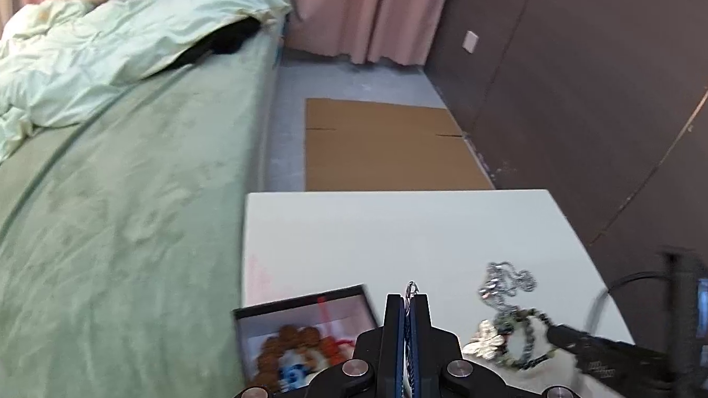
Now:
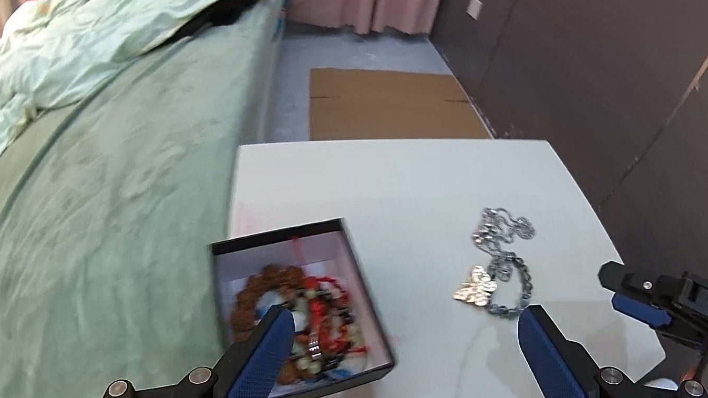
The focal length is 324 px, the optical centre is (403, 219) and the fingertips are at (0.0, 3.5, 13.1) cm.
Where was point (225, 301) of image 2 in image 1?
[247, 358]
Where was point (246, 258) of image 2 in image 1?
[269, 320]
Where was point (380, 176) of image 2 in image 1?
[390, 232]
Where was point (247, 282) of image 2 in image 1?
[267, 342]
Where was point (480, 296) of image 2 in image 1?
[487, 350]
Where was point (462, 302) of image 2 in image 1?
[470, 356]
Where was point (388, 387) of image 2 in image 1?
out of view
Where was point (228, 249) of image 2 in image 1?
[254, 313]
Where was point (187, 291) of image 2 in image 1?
[204, 347]
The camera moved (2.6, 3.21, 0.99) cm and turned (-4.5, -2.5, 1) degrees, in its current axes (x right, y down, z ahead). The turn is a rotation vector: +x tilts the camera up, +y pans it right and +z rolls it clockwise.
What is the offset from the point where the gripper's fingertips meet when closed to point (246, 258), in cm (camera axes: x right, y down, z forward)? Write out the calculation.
Match in image 1: (269, 320)
Lens distortion: large, but it mostly cancels out here
With the camera's turn undone = (269, 320) rotated by (4.5, 2.5, -1) degrees = (289, 293)
Disparity in x = 289 - 246 = 43 px
Pixels from centre = 289 - 403 = -114 px
Depth = (focal length * move right - pixels from centre * move ahead) / disparity = (324 * 2.6 - (-114) * 0.99) / 43 = (842.4 - (-112.86)) / 43 = 955.26 / 43 = 22.2 cm
Right of the camera ~ -11.8 cm
Down from the camera ~ 2.9 cm
Offset = (right, down, depth) - fingertips = (-11.8, 2.9, 22.2) - (0.0, 3.5, 13.1) = (-11.8, -0.6, 9.1) cm
Between the fingers? no
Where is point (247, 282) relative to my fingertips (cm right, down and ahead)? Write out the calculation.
Match in image 1: (267, 342)
Lens distortion: large, but it mostly cancels out here
With the camera's turn undone = (267, 342) rotated by (4.5, 2.5, -1) degrees = (288, 314)
Disparity in x = 288 - 247 = 41 px
Pixels from centre = 288 - 403 = -115 px
Depth = (focal length * move right - pixels from centre * move ahead) / disparity = (324 * 2.6 - (-115) * 0.99) / 41 = (842.4 - (-113.85)) / 41 = 956.25 / 41 = 23.3 cm
Right of the camera ~ -12.4 cm
Down from the camera ~ 5.0 cm
Offset = (right, down, depth) - fingertips = (-12.4, 5.0, 23.3) - (0.0, 3.5, 13.1) = (-12.4, 1.5, 10.2) cm
Between the fingers? no
